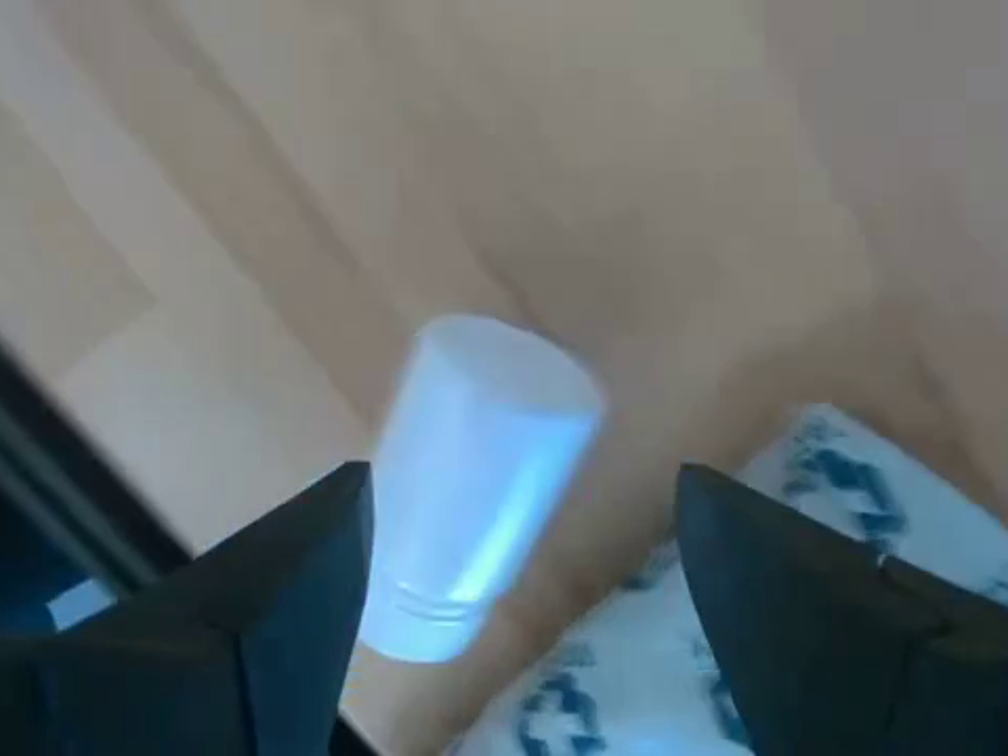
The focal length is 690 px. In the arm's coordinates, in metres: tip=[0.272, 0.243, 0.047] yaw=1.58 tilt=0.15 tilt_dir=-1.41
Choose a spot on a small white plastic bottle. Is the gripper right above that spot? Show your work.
Small white plastic bottle: pixel (473, 484)
Going straight down, the gripper lands at: (532, 442)
Offset right in the picture ~ -0.010 m
Offset up in the picture ~ -0.009 m
Picture right, in the arm's axes = (cos(yaw), sin(yaw)) = (cos(1.58), sin(1.58)) = (-0.009, 1.000)
Picture up, in the arm's axes = (-sin(yaw), cos(yaw)) = (-1.000, -0.009)
Move = offset right * picture right + offset up * picture up = -0.010 * (-0.009, 1.000) + (-0.009) * (-1.000, -0.009) = (0.009, -0.010) m
New position = tip + move = (0.272, 0.243) + (0.009, -0.010) = (0.281, 0.233) m
Length of the move = sqrt(0.009**2 + (-0.010)**2) = 0.013 m
Lined up (within 0.02 m)? 0.013 < 0.02, so yes
